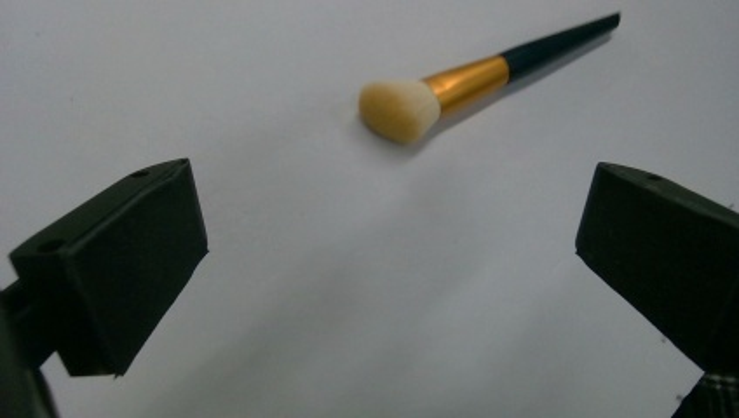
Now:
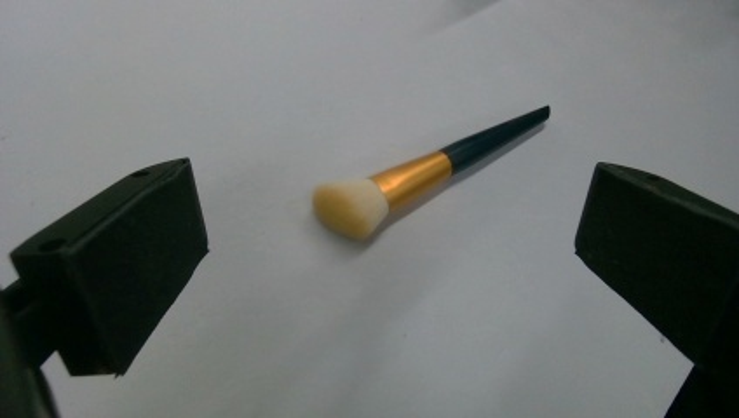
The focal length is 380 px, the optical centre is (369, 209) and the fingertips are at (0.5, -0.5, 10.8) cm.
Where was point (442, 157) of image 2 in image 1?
[500, 61]
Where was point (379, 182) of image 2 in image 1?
[432, 84]
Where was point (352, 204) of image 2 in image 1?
[404, 102]
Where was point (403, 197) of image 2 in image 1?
[456, 102]
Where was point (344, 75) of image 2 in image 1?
out of view
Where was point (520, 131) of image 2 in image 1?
[584, 40]
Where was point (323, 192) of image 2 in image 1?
[372, 89]
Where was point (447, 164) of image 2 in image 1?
[504, 70]
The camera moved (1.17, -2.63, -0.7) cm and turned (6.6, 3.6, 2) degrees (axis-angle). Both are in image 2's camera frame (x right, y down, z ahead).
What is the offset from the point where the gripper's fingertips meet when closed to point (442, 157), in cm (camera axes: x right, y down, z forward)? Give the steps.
Match in image 1: (500, 61)
Lens distortion: small
With the camera's turn undone = (500, 61) rotated by (-6.6, -3.6, -2) degrees = (465, 108)
Shift in y = 108 − 157 = -49 px
Pixels from centre = 108 − 209 = -101 px
Depth = (focal length × move down − pixels from centre × move ahead) / shift = (380 × (-2.63) − (-101) × (-0.7)) / (-49) = (-999.4 − 70.7) / (-49) = -1070.1 / (-49) = 21.8 cm
Right of the camera = (x − centre x) × depth / focal length = (442 − 369) × 21.8 / 380 = 4.2 cm
Down from the camera = (y − centre y) × depth / focal length = (157 − 209) × 21.8 / 380 = -3.0 cm
From the fingertips = (right, down, depth) − fingertips = (4.2, -3.0, 21.8) − (0.5, -0.5, 10.8) = (3.7, -2.5, 11.0) cm
If I closed now, would that point be between the fingertips? no
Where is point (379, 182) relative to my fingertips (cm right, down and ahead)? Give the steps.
Match in image 1: (432, 84)
Lens distortion: small
With the camera's turn undone = (432, 84) rotated by (-6.6, -3.6, -2) degrees = (403, 130)
Shift in y = 130 − 182 = -52 px
Pixels from centre = 130 − 209 = -79 px
Depth = (focal length × move down − pixels from centre × move ahead) / shift = (380 × (-2.63) − (-79) × (-0.7)) / (-52) = (-999.4 − 55.3) / (-52) = -1054.7 / (-52) = 20.3 cm
Right of the camera = (x − centre x) × depth / focal length = (379 − 369) × 20.3 / 380 = 0.5 cm
Down from the camera = (y − centre y) × depth / focal length = (182 − 209) × 20.3 / 380 = -1.4 cm
From the fingertips = (right, down, depth) − fingertips = (0.5, -1.4, 20.3) − (0.5, -0.5, 10.8) = (0.0, -0.9, 9.5) cm
If I closed now, would that point be between the fingertips? no
